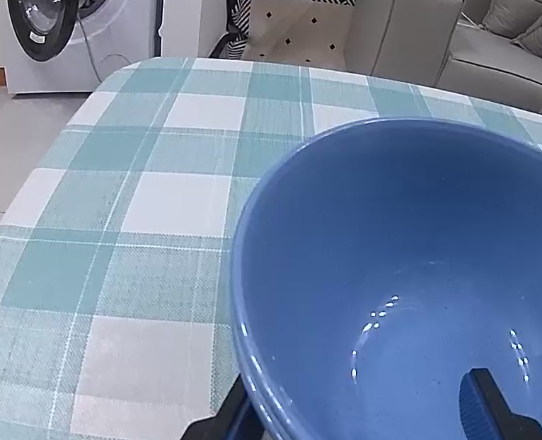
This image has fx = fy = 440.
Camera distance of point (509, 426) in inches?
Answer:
3.0 in.
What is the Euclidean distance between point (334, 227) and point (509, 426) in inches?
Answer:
4.1 in.
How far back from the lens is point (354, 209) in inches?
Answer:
6.8 in.
